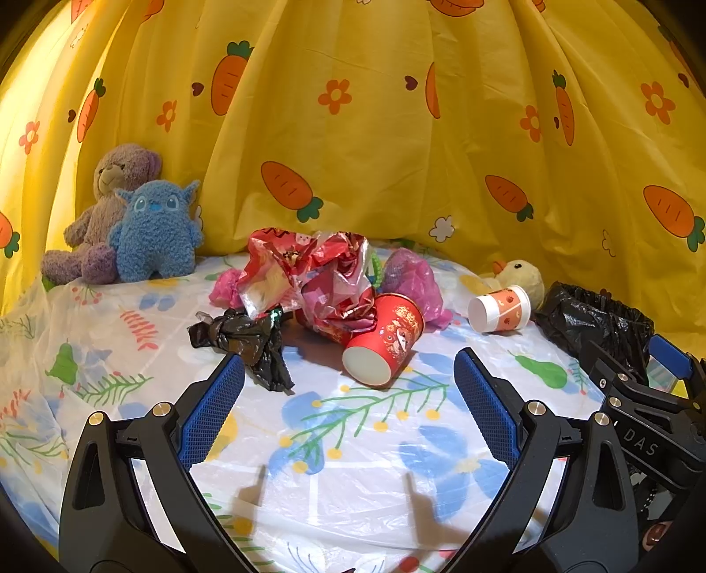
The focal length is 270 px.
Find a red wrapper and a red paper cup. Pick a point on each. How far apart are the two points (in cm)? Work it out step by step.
Red wrapper: at (314, 275), depth ~ 24.0 cm
Red paper cup: at (373, 357), depth ~ 23.3 cm
Gap across the image ~ 9.0 cm
Depth gap = 24.0 - 23.3 = 0.7 cm
Distance = sqrt(gap across the image**2 + depth gap**2) = sqrt(9.0**2 + 0.7**2) = 9.0 cm
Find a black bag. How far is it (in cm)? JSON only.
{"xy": [574, 315], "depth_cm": 29.0}
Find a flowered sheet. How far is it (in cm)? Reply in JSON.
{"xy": [342, 474], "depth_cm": 15.8}
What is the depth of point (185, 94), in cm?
37.5
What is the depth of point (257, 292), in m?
0.30
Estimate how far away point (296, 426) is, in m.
0.20
